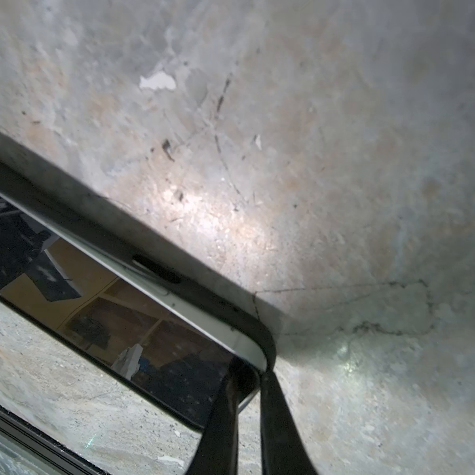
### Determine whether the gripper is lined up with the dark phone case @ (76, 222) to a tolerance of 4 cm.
no

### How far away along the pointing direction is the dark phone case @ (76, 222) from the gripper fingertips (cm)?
2.8 cm

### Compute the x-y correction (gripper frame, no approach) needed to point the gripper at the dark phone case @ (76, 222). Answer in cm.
left 6.1 cm / up 4.7 cm

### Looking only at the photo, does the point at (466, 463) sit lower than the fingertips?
yes

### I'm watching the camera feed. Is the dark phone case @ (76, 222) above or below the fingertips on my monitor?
above

